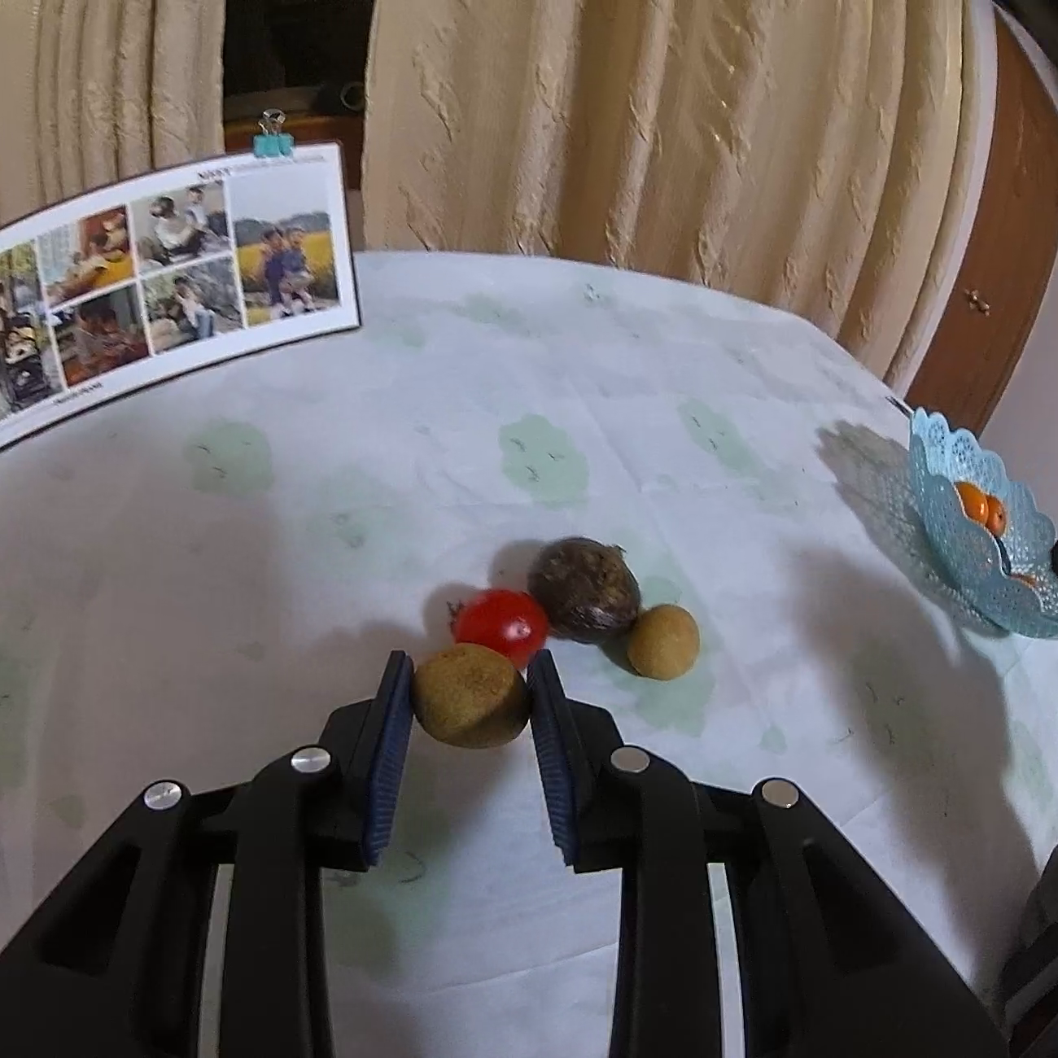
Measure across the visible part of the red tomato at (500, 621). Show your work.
True span ≈ 2.9 cm
Edges: (460, 604), (546, 641)
Span in the image = sqrt((546 - 460)^2 + (641 - 604)^2) = 94 px
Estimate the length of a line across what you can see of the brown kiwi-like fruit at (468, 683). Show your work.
True span ≈ 2.4 cm
Edges: (468, 644), (468, 748)
Span in the image = 748 - 644 = 104 px
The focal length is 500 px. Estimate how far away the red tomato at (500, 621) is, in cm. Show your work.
Depth = focal length * true span / span in the image = 500 * 2.9 / 94 = 15.4 cm
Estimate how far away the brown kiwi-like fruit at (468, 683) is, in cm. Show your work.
Depth = focal length * true span / span in the image = 500 * 2.4 / 104 = 11.5 cm
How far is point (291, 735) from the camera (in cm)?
13.7
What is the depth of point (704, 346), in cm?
37.4
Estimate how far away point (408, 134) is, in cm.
46.8
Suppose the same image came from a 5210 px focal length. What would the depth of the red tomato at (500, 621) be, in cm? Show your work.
Depth = focal length * true span / span in the image = 5210 * 2.9 / 94 = 160.7 cm
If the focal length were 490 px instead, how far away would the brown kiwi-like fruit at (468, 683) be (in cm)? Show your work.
Depth = focal length * true span / span in the image = 490 * 2.4 / 104 = 11.3 cm
